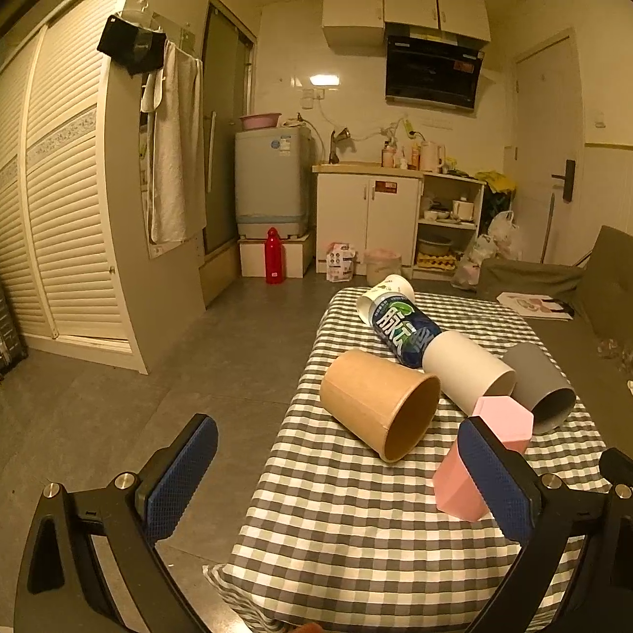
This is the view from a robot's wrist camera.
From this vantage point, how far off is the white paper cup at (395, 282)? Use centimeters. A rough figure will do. approx. 48 centimeters
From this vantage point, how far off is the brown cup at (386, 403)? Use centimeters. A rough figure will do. approx. 23 centimeters
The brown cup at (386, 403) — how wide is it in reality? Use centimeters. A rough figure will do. approx. 7 centimeters
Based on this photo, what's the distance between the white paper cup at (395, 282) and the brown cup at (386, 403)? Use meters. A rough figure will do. approx. 0.30 meters
